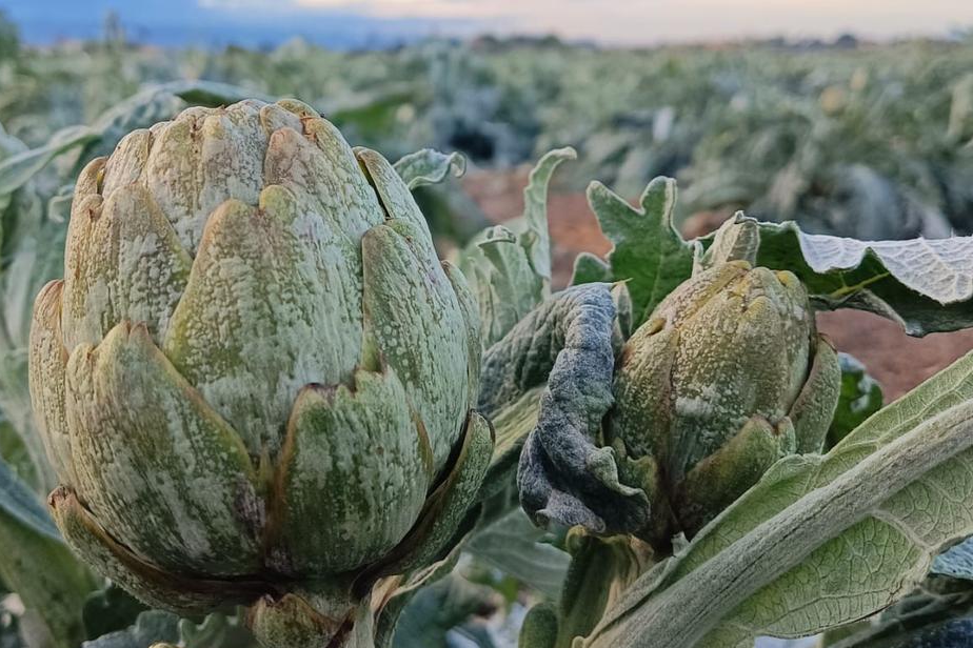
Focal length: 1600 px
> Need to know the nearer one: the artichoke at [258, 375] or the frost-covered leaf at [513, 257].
the artichoke
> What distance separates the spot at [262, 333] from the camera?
approximately 12.3 in
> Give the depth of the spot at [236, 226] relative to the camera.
approximately 12.4 in
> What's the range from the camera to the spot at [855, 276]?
approximately 15.0 in
